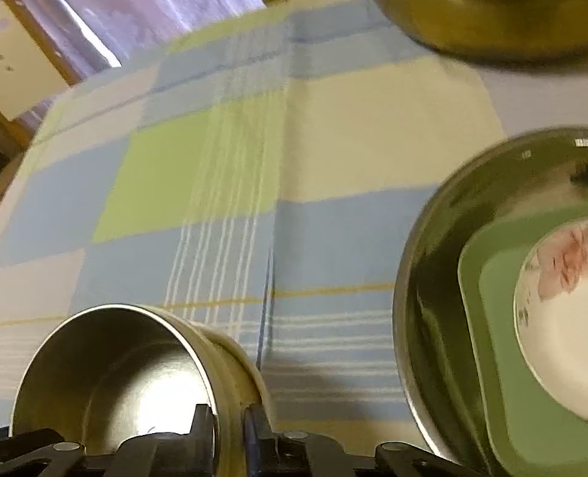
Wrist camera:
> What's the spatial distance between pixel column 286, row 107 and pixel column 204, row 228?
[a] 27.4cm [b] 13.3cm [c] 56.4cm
b
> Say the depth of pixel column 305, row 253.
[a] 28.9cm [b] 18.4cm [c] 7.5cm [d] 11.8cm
a
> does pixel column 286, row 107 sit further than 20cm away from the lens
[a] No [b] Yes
b
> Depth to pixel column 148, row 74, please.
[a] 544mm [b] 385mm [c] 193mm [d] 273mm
a
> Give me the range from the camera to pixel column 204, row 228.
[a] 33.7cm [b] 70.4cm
a
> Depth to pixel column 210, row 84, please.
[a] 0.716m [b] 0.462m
b
